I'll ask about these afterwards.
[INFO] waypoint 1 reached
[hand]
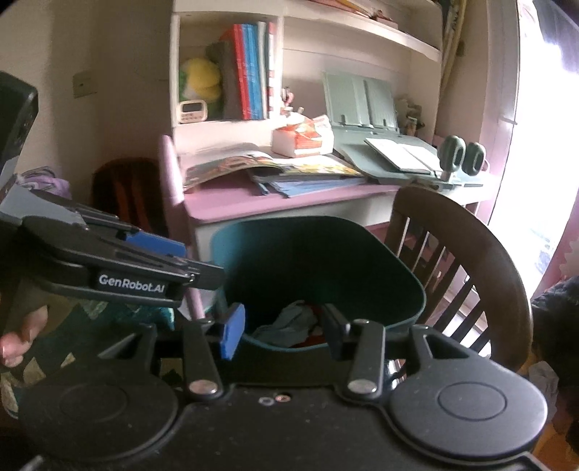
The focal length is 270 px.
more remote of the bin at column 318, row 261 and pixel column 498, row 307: bin at column 318, row 261
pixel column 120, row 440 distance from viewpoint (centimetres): 3.4
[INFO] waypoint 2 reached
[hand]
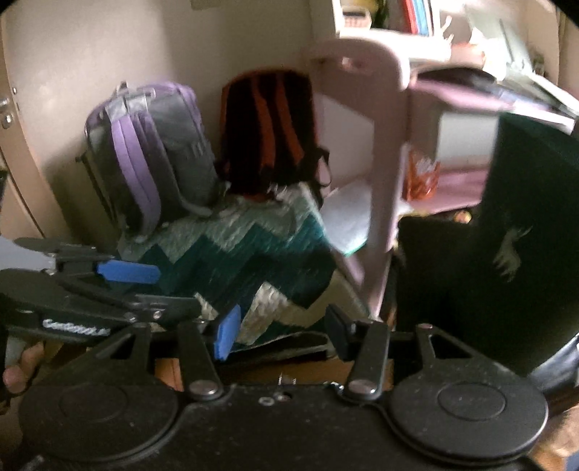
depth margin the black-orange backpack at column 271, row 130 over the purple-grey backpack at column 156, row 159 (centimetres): 11.6
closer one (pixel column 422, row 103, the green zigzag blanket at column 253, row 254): pixel column 422, row 103
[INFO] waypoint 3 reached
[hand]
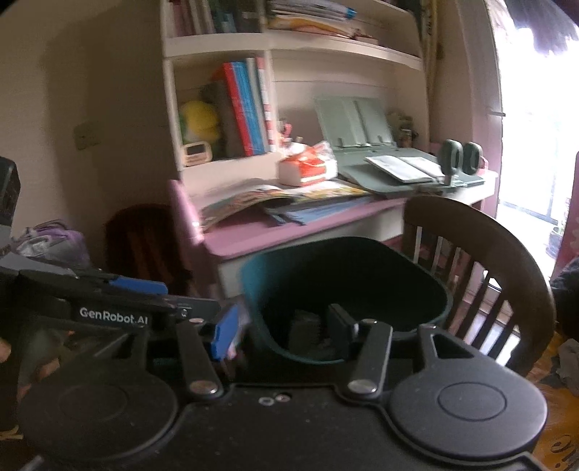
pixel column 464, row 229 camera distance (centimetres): 40.2
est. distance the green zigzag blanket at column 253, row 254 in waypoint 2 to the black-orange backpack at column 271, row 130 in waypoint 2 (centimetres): 34.4
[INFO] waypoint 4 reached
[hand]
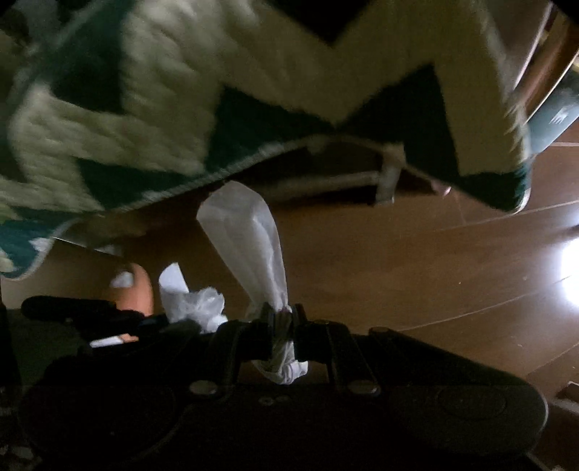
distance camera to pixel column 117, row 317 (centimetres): 16.9
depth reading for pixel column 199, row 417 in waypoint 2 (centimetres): 4.6
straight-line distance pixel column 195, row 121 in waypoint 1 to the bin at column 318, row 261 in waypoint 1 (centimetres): 50.2
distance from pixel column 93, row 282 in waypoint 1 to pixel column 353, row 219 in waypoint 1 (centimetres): 51.7
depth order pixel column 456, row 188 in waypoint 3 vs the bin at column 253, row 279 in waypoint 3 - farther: pixel column 456, row 188 in waypoint 3
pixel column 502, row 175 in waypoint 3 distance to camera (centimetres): 95.0
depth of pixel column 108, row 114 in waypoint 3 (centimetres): 66.0
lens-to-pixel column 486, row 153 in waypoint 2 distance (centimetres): 30.4
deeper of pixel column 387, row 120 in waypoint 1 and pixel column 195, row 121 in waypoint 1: pixel column 387, row 120 in waypoint 1
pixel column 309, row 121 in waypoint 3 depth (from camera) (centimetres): 95.9
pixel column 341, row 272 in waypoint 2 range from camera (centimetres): 54.3
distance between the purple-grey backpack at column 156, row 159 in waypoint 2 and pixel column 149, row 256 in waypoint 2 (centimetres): 25.5
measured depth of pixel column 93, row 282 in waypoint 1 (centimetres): 8.9
